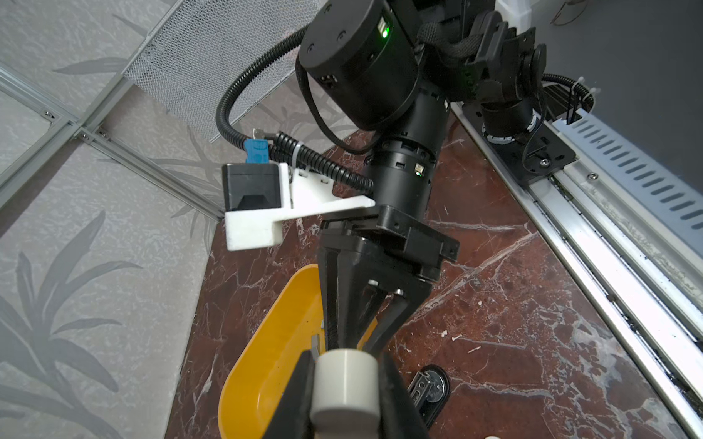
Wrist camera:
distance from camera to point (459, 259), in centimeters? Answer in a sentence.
Relative to the camera, point (459, 259) sits at a depth of 35.7 cm.
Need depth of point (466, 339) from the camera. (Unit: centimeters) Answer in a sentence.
Looking through the camera, point (466, 339) is about 30.7 cm away.
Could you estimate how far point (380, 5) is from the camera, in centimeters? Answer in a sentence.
From the viewpoint of this photo, point (380, 5) is 13.3 cm away.
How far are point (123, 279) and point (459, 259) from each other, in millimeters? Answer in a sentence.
The vector from point (123, 279) to point (459, 259) has a length of 694 mm.
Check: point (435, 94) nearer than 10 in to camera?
yes
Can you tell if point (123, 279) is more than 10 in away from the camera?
yes
